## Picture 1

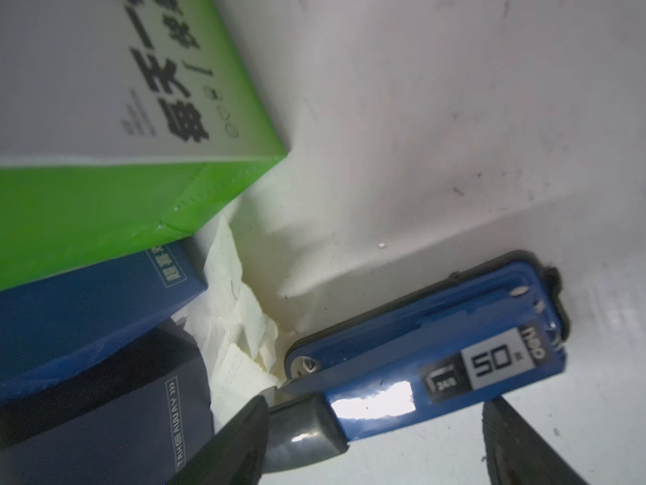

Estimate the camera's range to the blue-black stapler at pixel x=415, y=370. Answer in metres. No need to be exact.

about 0.09 m

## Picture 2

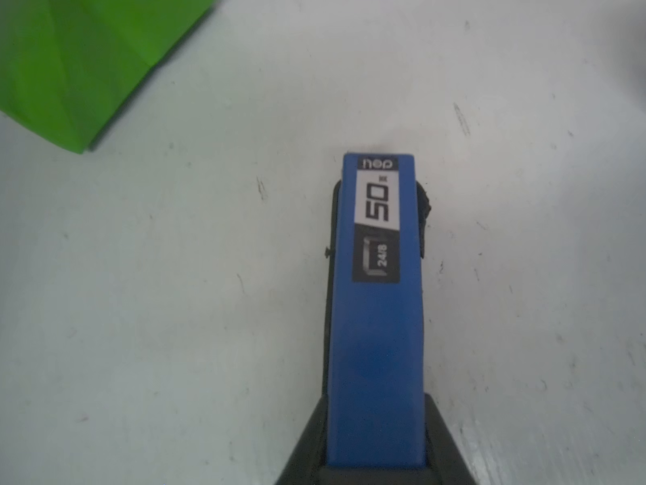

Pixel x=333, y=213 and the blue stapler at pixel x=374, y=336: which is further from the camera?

pixel x=333, y=213

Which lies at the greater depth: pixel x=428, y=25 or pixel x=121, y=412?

pixel x=428, y=25

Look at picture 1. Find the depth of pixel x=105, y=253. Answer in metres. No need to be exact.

about 0.14 m

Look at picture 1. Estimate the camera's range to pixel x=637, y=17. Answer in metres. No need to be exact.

about 0.07 m

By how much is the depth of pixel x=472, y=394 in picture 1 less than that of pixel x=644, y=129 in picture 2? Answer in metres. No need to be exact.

0.04 m

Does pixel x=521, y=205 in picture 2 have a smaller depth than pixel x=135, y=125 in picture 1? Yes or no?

no

